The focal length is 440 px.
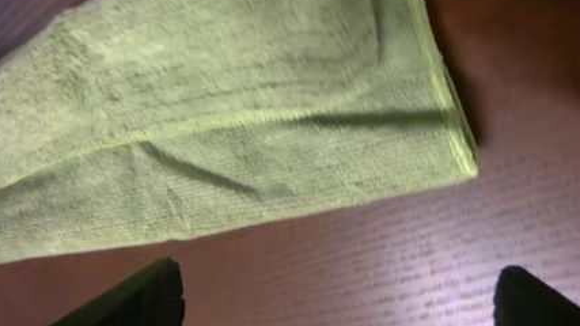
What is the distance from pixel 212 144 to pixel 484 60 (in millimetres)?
113

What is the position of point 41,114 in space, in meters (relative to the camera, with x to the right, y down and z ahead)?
(-0.113, -0.023, 0.214)

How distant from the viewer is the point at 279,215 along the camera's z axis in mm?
181

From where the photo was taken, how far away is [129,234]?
0.219 metres

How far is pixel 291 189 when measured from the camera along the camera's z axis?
176 mm

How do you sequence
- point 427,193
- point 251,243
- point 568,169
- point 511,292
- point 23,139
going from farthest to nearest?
1. point 23,139
2. point 251,243
3. point 427,193
4. point 568,169
5. point 511,292

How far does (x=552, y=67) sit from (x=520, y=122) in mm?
20

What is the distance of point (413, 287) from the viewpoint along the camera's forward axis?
0.170 m

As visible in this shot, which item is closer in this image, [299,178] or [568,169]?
[568,169]

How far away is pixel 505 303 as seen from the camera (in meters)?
0.088

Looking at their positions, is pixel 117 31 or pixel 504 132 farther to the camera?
pixel 117 31

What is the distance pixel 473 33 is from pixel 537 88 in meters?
0.027

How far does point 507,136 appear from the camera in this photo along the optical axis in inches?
5.41

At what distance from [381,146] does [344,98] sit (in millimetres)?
21

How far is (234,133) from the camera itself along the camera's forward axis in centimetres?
18.5

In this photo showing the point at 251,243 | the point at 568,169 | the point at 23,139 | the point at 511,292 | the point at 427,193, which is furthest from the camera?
the point at 23,139

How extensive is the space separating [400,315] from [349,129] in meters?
0.079

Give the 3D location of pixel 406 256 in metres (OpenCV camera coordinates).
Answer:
(0.045, 0.036, 0.168)

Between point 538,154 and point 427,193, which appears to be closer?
point 538,154

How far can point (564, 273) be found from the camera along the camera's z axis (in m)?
0.140

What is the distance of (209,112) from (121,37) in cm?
4.3

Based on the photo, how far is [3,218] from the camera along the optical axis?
260 mm

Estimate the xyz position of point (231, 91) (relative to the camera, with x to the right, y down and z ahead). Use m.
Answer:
(-0.022, -0.028, 0.171)
